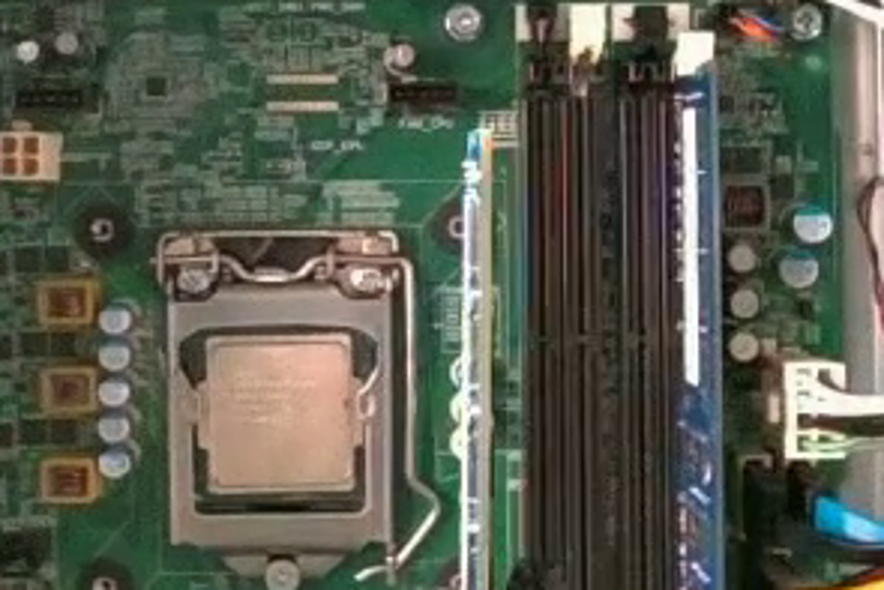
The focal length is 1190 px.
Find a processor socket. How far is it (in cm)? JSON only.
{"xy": [286, 324], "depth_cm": 24.6}
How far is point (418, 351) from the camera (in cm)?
25.0
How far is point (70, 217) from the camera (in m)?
0.25
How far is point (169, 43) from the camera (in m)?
0.25
